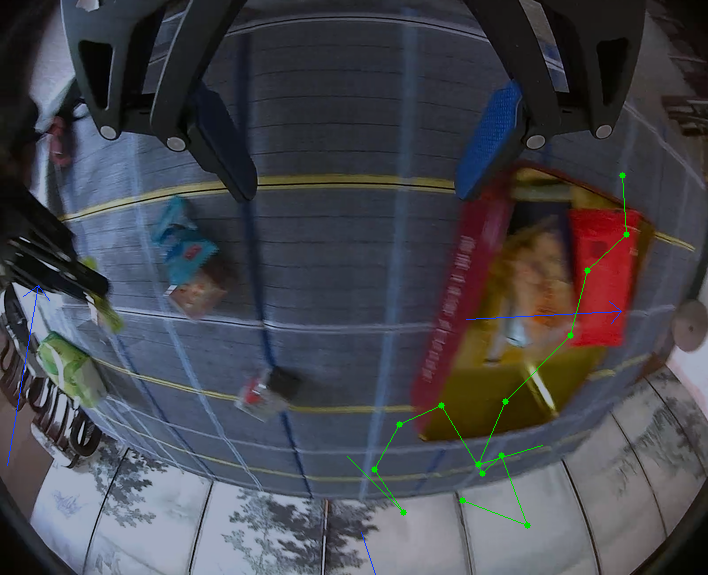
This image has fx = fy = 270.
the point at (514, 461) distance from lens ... 0.364 metres
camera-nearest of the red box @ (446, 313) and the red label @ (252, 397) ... The red box
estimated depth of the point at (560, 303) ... 0.137 metres
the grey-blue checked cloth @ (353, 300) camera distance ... 0.198 metres
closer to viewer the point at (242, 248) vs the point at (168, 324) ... The point at (242, 248)
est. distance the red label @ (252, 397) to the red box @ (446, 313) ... 0.181 metres
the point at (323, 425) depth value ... 0.274 metres
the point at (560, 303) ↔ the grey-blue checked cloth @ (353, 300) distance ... 0.145 metres
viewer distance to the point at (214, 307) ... 0.203 metres
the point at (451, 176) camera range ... 0.158 metres
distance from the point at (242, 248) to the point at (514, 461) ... 0.571 metres
